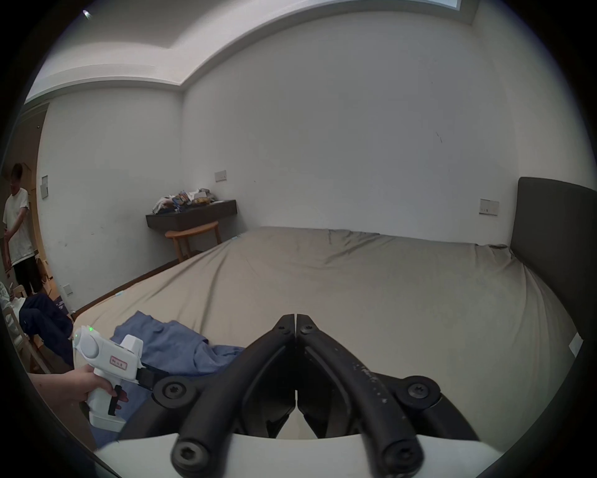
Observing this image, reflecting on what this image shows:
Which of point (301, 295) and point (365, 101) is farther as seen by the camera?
point (365, 101)

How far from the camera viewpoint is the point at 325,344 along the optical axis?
0.074 metres

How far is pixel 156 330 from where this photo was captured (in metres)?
0.343

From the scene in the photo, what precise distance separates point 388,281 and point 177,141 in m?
2.553

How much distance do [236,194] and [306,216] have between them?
0.713 metres

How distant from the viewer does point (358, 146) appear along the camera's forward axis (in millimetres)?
963

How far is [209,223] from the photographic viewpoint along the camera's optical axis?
131.6 centimetres

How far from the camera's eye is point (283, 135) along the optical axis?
1.150 meters

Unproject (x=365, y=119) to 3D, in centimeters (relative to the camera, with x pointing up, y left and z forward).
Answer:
(74.1, -41.6, 88.1)

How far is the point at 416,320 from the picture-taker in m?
0.382

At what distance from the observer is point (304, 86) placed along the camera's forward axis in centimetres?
95.2

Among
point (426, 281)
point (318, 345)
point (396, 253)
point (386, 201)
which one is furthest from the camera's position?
point (386, 201)

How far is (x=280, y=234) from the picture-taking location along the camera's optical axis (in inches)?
47.57

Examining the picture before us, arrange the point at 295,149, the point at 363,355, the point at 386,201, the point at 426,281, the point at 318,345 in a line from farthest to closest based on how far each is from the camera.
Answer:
the point at 295,149
the point at 386,201
the point at 426,281
the point at 363,355
the point at 318,345

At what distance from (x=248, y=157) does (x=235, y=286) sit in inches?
44.75

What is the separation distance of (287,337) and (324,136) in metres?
1.212

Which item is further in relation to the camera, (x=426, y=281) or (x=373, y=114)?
(x=373, y=114)

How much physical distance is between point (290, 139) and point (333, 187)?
1.542 feet

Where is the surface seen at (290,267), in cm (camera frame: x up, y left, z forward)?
(-12.1, 3.4, 74.4)

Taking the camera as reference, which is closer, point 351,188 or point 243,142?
point 351,188

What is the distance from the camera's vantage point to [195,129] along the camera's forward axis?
152.8 cm

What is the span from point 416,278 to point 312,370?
673 millimetres

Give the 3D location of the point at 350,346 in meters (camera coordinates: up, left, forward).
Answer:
(-0.247, -0.120, 0.348)
